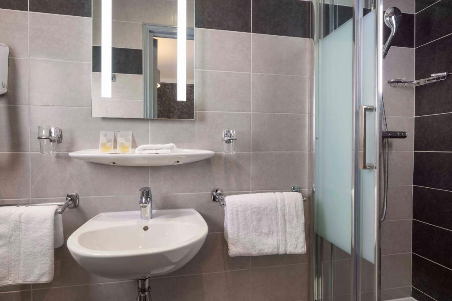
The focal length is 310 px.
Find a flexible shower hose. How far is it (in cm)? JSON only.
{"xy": [385, 160], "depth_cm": 149.2}
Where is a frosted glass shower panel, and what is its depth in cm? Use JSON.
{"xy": [334, 136], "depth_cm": 113.1}
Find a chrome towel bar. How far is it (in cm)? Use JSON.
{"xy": [222, 198], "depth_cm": 121.6}
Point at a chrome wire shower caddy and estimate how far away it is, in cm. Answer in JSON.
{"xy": [418, 81], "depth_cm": 142.7}
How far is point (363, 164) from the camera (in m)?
0.937
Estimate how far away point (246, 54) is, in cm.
128.4
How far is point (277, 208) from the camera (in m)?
1.204
